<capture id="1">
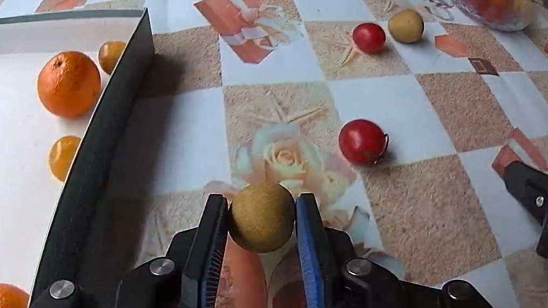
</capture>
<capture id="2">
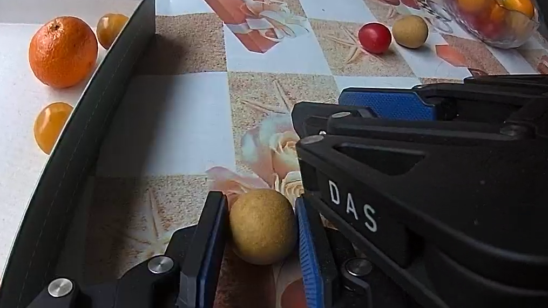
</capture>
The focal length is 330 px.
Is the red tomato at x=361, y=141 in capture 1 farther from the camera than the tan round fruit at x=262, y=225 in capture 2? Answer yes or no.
Yes.
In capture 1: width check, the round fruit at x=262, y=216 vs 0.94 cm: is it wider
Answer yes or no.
Yes.
